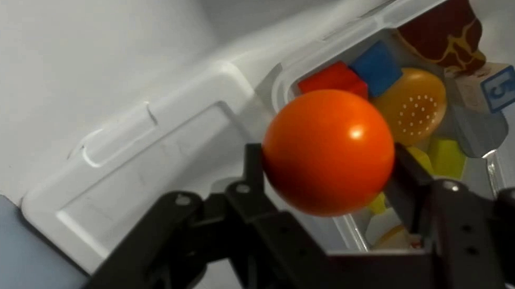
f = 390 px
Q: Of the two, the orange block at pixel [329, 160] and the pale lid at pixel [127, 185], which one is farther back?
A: The pale lid, I'd say.
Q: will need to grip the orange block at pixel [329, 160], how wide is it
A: About 5.0 cm.
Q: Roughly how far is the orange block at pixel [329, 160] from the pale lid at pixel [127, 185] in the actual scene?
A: About 22.2 cm, straight-line.
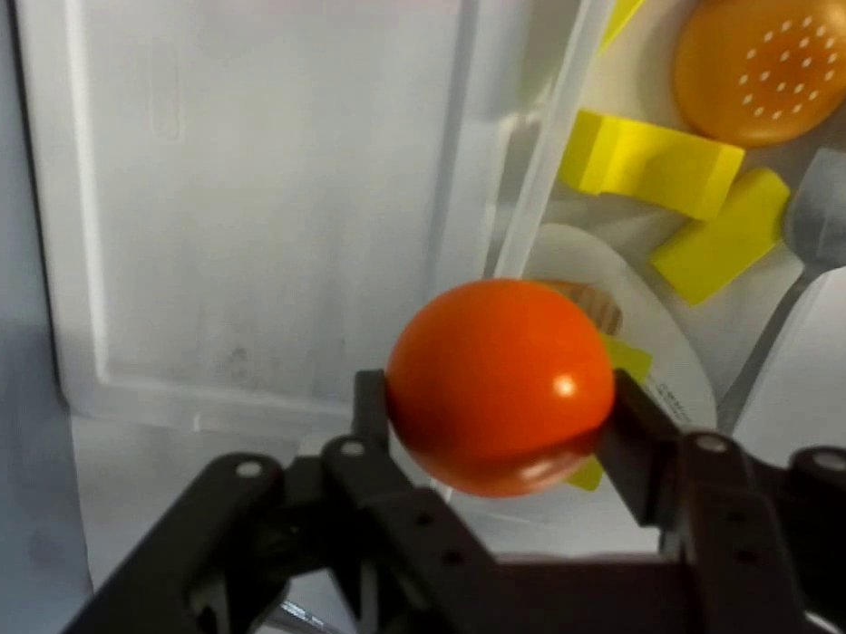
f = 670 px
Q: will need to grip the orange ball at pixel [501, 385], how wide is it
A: About 5.0 cm.
